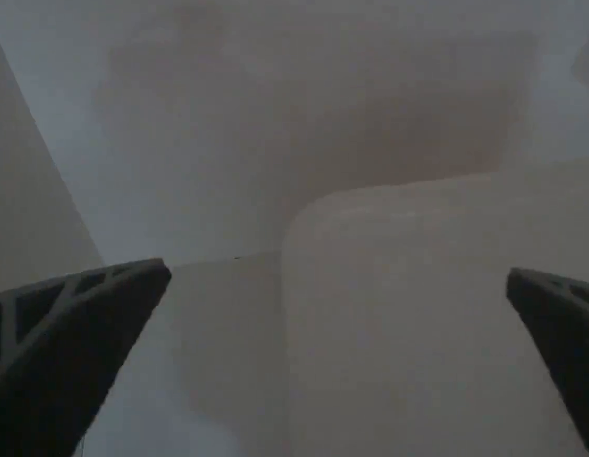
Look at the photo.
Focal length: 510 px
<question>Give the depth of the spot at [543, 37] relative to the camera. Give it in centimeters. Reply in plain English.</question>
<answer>Along the camera's viewing axis, the spot at [543, 37] is 44.9 cm out.</answer>
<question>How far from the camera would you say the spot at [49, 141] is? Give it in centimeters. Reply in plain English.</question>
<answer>The spot at [49, 141] is at a depth of 47.9 cm.</answer>
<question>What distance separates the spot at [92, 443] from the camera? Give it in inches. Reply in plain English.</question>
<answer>The range from the camera to the spot at [92, 443] is 19.5 in.</answer>
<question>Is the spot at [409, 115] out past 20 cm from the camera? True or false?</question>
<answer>true</answer>
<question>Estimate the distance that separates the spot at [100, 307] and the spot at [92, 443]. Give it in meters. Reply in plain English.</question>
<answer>As the crow flies, the spot at [100, 307] to the spot at [92, 443] is 0.474 m.</answer>
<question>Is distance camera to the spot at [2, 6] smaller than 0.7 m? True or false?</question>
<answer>true</answer>
